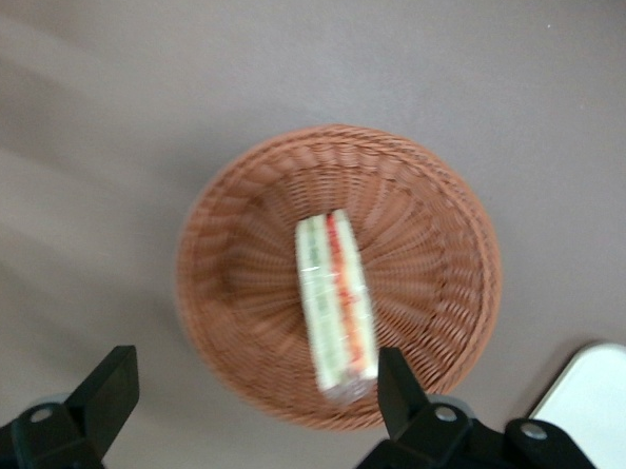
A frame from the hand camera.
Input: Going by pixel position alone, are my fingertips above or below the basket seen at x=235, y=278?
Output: Below.
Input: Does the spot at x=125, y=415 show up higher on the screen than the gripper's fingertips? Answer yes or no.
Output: No.
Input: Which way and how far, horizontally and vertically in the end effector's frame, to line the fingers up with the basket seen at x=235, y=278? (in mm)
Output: Left 44 millimetres and down 49 millimetres.
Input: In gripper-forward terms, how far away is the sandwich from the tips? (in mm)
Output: 165 millimetres.
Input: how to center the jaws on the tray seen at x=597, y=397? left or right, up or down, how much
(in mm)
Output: Right 335 millimetres and down 175 millimetres.
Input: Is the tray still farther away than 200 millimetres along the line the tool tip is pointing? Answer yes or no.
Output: Yes.
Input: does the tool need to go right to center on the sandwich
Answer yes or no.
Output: Yes.
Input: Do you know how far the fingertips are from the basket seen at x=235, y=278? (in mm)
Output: 261 millimetres.
